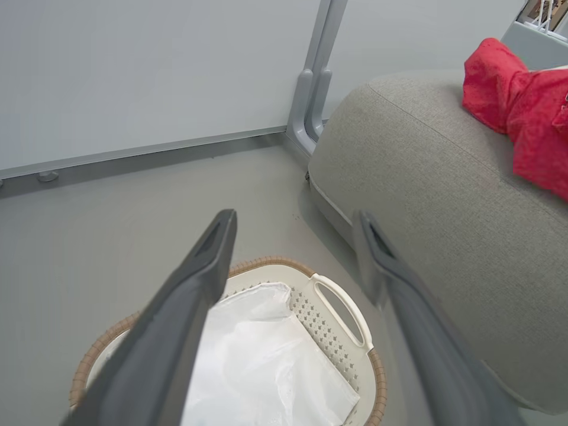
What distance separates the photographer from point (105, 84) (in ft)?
1.570

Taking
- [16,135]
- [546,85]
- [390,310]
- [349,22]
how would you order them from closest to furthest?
[390,310] → [546,85] → [16,135] → [349,22]

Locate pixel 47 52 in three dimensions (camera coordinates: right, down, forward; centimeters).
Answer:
(-34.8, -23.6, 40.4)

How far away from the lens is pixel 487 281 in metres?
0.369

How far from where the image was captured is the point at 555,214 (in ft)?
1.058

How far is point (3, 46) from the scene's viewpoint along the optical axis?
0.371 meters

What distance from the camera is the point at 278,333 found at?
1.427 ft

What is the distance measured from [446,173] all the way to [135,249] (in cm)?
52.2

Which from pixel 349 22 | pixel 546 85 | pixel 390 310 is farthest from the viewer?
pixel 349 22

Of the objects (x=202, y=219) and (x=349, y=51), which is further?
(x=349, y=51)

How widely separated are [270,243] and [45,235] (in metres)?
0.407

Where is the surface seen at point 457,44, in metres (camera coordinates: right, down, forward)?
(0.617, -0.597, 0.981)

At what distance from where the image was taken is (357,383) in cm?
36.2

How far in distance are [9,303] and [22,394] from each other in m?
0.138

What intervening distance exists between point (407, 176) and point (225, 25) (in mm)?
425

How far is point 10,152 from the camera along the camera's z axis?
0.469 meters

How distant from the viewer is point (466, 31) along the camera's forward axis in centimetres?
95.2

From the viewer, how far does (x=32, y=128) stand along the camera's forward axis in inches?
18.25

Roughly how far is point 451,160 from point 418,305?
38.2 cm

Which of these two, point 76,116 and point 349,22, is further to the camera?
point 349,22

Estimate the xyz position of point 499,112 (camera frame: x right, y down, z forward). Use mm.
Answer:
(291, -136, 375)

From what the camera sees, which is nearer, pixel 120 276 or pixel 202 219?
pixel 120 276

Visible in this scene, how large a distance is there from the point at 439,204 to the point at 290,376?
308mm
